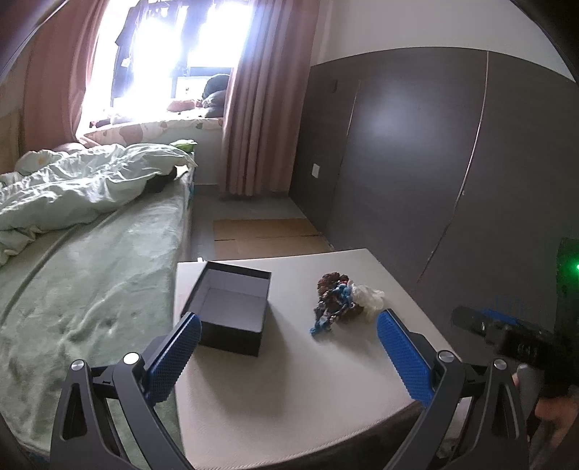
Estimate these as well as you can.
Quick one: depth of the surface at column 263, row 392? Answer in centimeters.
23.4 cm
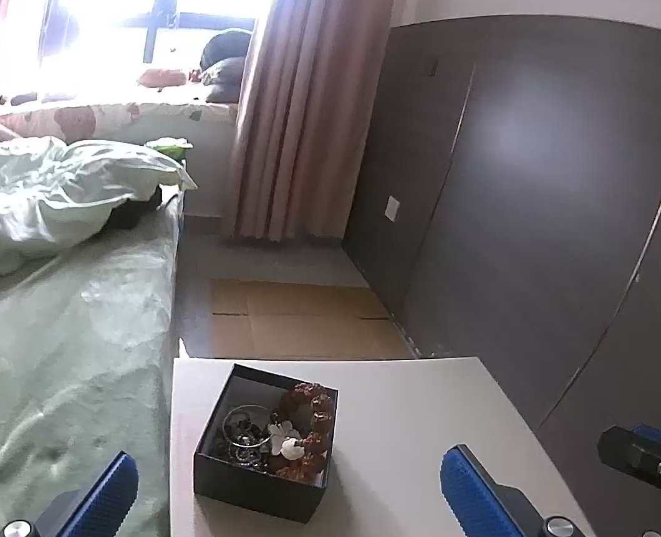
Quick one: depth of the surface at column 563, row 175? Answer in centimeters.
79.4 cm
